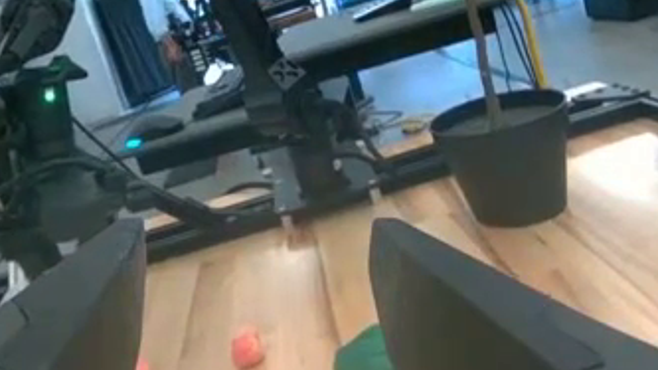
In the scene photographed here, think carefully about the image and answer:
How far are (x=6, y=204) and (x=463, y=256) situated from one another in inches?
19.08

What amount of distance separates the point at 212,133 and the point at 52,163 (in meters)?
0.686

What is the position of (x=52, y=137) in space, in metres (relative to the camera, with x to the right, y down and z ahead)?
(-0.228, -0.038, 0.498)

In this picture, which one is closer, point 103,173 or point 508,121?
point 103,173

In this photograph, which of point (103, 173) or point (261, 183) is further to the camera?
point (261, 183)

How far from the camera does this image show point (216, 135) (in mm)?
1177

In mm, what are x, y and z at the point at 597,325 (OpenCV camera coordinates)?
(28, 15, 77)

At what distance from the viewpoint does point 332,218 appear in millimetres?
764

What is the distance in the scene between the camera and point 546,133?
57.9 cm

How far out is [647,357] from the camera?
7.1 centimetres

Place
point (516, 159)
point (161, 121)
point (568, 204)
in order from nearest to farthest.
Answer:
point (516, 159) → point (568, 204) → point (161, 121)

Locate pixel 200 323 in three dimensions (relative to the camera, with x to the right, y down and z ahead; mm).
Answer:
(-123, 131, 608)

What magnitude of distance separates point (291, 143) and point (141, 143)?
1.751 feet

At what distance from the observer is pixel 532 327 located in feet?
0.245

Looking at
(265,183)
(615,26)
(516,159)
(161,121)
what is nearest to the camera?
(516,159)

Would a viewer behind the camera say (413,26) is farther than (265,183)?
Yes

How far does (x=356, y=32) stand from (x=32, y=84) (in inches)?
28.19

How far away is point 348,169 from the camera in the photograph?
81.4 cm

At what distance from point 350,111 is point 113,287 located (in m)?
0.728

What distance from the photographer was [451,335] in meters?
0.086

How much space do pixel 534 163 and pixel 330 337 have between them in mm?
229

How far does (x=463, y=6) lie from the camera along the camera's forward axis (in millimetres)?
1044

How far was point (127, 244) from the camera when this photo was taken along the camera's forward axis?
90mm
